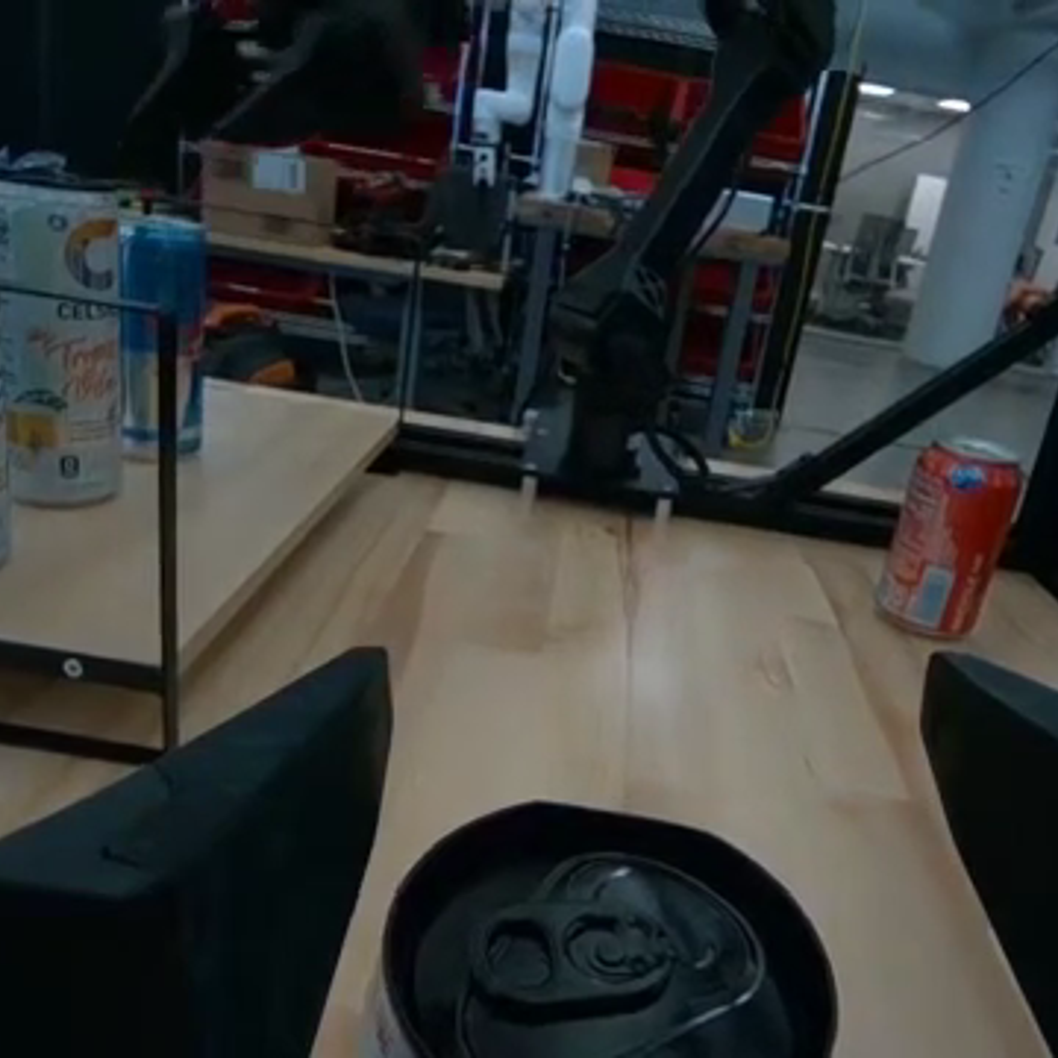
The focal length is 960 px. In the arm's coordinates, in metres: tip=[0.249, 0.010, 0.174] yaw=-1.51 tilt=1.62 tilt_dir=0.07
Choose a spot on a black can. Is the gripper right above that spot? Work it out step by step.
Black can: at (598, 938)
Going straight down, the gripper lands at: (633, 923)
Gap right in the image ≈ -0.004 m
Gap up in the image ≈ -0.003 m
Image right, in the arm's axes = (cos(yaw), sin(yaw)) = (cos(-1.51), sin(-1.51)) = (0.061, -0.998)
Image up, in the arm's axes = (-sin(yaw), cos(yaw)) = (0.998, 0.061)
Move = gap right · image right + gap up · image up = -0.004 · (0.061, -0.998) + (-0.003) · (0.998, 0.061) = (-0.003, 0.004) m
New position = tip + move = (0.249, 0.010) + (-0.003, 0.004) = (0.246, 0.014) m
Distance to move = √((-0.003)² + 0.004²) = 0.005 m
Lined up (within 0.02 m)? 0.005 < 0.02, so yes
